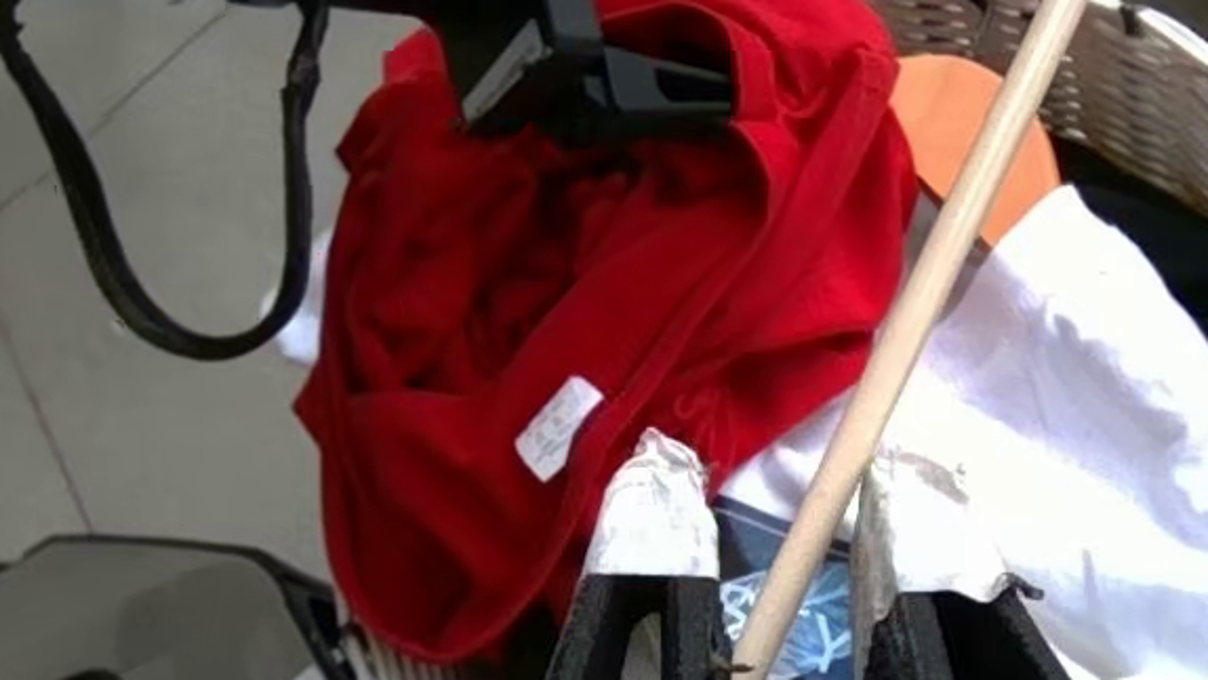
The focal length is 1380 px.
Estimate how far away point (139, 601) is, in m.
0.630
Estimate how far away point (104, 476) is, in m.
0.989
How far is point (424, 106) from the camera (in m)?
0.411
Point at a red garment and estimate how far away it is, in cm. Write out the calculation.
Position in the image: (668, 268)
Edges: (320, 453), (877, 17)
Size in pixels = √((877 - 320)² + (453 - 17)²) = 707 px
Physical size ≈ 21.8 cm
Depth = focal length · physical size / size in pixels = 1380 · 21.8 / 707 = 42.6 cm
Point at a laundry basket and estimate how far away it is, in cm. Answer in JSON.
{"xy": [1154, 100], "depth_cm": 43.8}
